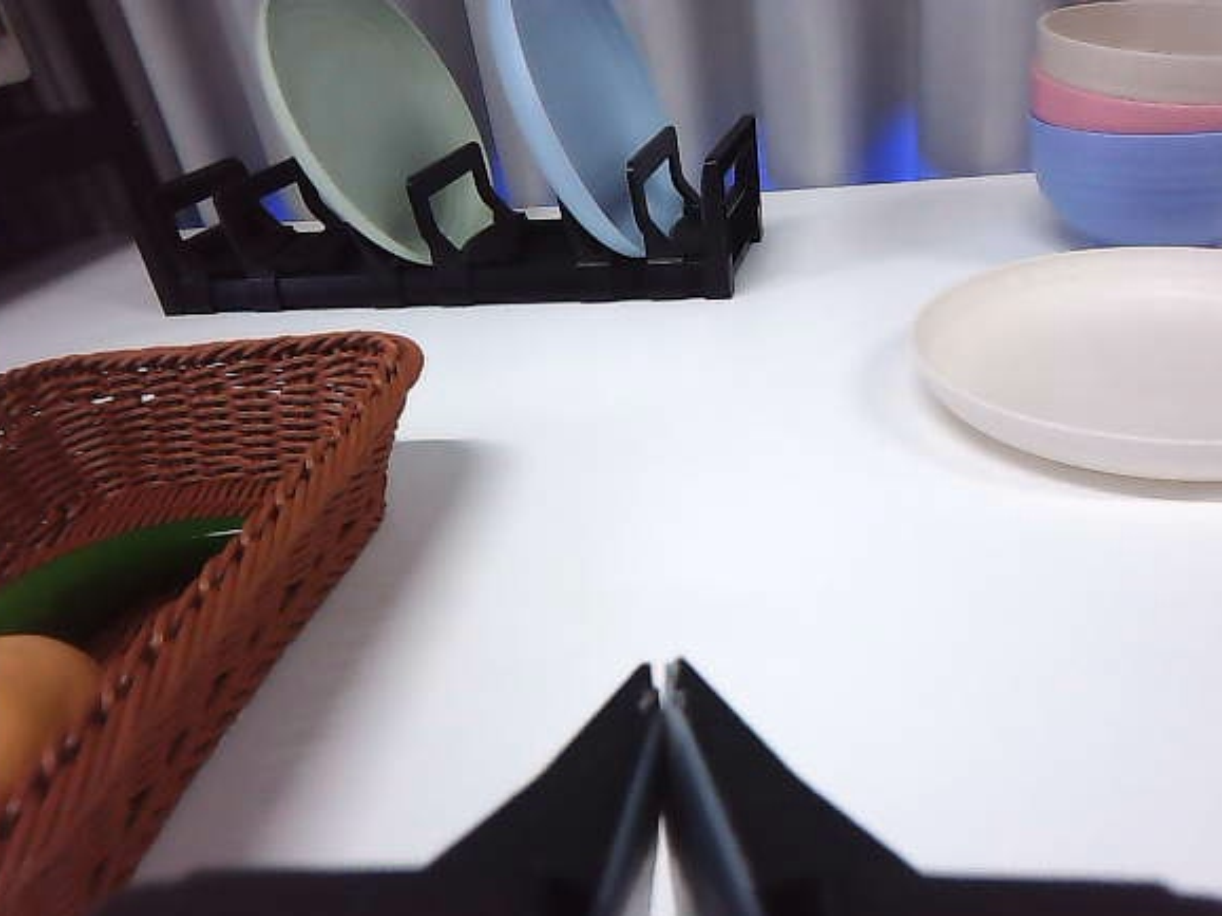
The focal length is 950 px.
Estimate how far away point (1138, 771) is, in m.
0.24
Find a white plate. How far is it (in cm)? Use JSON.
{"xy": [1132, 359], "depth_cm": 41.8}
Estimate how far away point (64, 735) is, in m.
0.20
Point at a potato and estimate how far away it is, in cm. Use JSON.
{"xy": [20, 697], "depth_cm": 22.5}
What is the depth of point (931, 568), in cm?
32.1
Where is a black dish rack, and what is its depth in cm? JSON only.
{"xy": [501, 279], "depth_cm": 60.1}
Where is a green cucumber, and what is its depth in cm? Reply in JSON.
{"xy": [104, 575], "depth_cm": 31.6}
